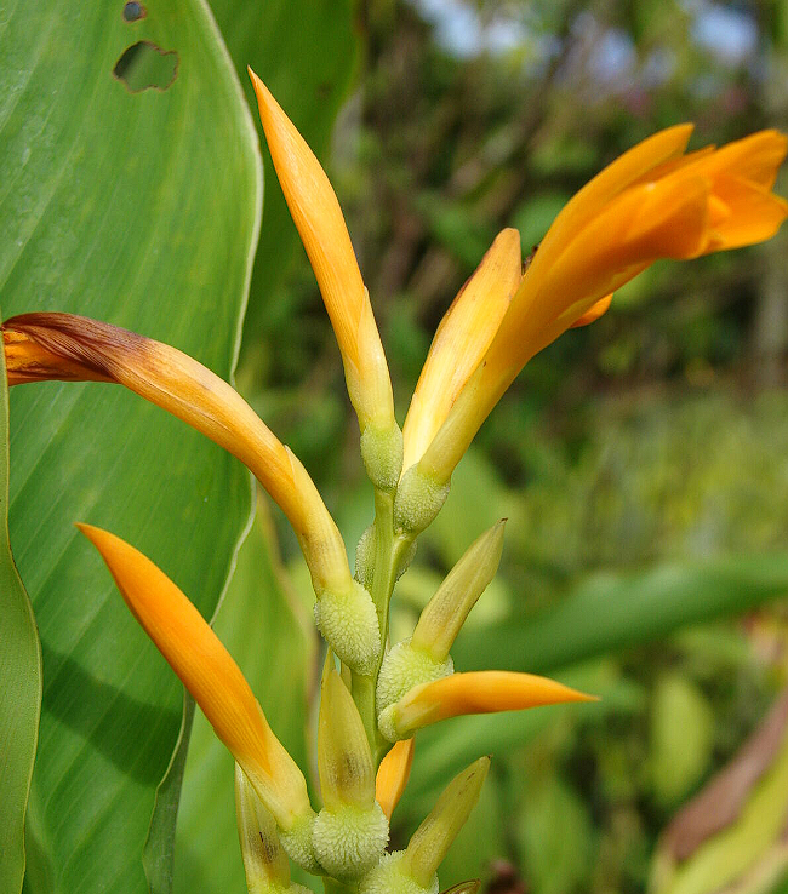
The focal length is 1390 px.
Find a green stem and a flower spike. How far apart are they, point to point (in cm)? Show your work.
Green stem: at (381, 601), depth ≈ 23.3 cm
Flower spike: at (336, 279), depth ≈ 23.9 cm
Offset across the image ≈ 5.6 cm
Depth offset = 23.9 - 23.3 = 0.6 cm
Total distance = sqrt(offset across the image^2 + depth offset^2) = sqrt(5.6^2 + 0.6^2) = 5.6 cm
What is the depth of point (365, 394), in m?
0.243
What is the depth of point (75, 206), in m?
0.274
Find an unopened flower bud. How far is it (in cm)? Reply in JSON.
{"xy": [209, 680], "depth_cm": 21.8}
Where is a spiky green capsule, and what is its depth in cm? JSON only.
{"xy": [346, 788], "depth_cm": 22.2}
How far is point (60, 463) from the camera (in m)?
0.270
